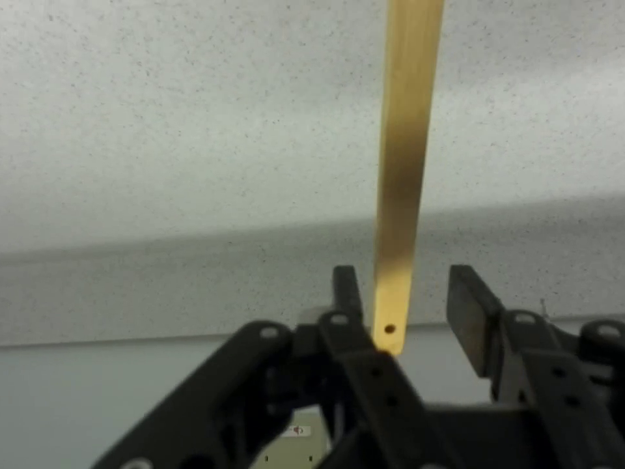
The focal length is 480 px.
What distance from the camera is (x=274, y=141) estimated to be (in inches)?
14.80

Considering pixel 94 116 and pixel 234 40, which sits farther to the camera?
pixel 94 116

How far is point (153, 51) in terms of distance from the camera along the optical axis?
297 millimetres

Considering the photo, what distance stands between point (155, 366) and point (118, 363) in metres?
0.05

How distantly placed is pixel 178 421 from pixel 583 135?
372mm

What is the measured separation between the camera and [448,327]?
46.2 centimetres

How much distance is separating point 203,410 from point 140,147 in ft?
1.09

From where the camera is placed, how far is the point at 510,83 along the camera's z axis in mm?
315

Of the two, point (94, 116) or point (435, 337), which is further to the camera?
point (435, 337)

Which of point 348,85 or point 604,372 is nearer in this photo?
point 604,372

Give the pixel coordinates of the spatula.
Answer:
[407, 131]

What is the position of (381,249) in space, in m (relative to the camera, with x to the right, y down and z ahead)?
(0.021, 0.005, 0.147)

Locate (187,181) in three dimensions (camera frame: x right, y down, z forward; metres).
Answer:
(-0.112, -0.048, 0.428)

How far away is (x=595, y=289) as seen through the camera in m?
0.44

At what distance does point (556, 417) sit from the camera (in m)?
0.08

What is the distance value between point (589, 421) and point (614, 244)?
43.5 centimetres

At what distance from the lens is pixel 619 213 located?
1.466ft

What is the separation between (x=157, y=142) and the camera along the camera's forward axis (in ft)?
1.24
